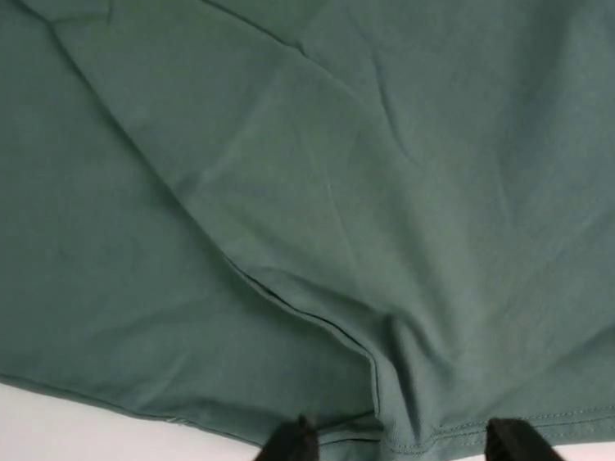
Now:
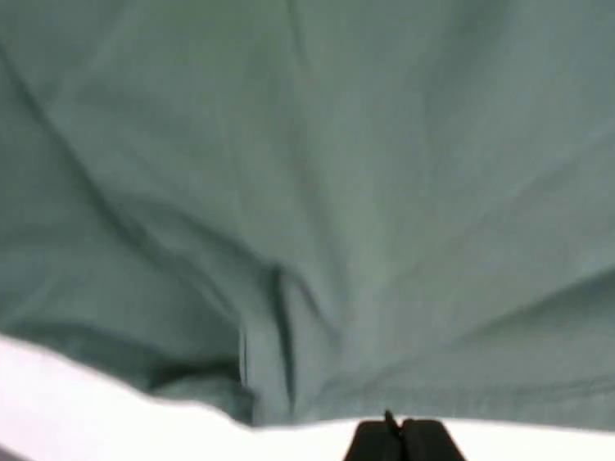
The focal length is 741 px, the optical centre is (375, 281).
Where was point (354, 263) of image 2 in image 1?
[456, 304]
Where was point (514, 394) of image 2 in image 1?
[614, 406]
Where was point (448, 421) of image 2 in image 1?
[551, 437]
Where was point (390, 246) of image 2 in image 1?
[485, 287]
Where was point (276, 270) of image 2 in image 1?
[388, 318]
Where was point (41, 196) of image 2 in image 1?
[172, 282]
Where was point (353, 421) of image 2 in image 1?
[471, 455]
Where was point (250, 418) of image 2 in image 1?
[376, 460]
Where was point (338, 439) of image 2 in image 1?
out of view
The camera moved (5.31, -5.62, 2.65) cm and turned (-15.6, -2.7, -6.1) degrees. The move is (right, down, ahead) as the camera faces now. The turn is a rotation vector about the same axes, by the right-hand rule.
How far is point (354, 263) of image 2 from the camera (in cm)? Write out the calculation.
Match in image 1: (456, 304)
Lens distortion: small
With the camera's turn undone = (456, 304) rotated by (15.6, 2.7, 6.1) degrees = (502, 109)
Disparity in y = 109 - 263 = -154 px
Pixels from centre = 109 - 281 = -172 px
Depth = (focal length · move down - pixels from centre · move ahead) / disparity = (741 · (-5.62) - (-172) · 2.65) / (-154) = (-4164.42 - (-455.8)) / (-154) = -3708.62 / (-154) = 24.1 cm
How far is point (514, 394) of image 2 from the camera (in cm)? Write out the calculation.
Match in image 1: (614, 406)
Lens distortion: small
With the camera's turn undone = (614, 406) rotated by (15.6, 2.7, 6.1) degrees = (646, 230)
Disparity in y = 230 - 394 = -164 px
Pixels from centre = 230 - 281 = -51 px
Depth = (focal length · move down - pixels from centre · move ahead) / disparity = (741 · (-5.62) - (-51) · 2.65) / (-164) = (-4164.42 - (-135.15)) / (-164) = -4029.27 / (-164) = 24.6 cm
